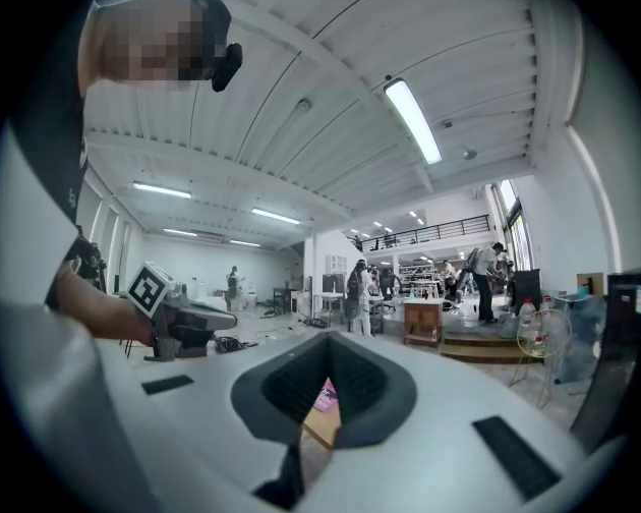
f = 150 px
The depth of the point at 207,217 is 394 centimeters.
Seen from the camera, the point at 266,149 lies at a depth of 181 centimeters.
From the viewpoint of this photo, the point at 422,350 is 188 centimeters away.
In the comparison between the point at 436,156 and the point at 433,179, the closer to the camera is the point at 436,156.
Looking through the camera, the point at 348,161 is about 206 centimeters away.
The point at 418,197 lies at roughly 251 centimeters from the camera.
